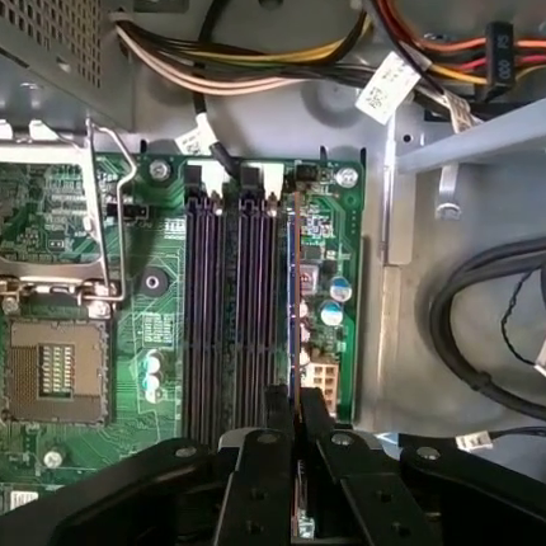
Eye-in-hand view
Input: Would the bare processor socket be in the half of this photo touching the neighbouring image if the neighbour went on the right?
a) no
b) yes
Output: a) no
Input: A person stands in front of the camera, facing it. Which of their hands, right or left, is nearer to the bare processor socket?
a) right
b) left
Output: a) right
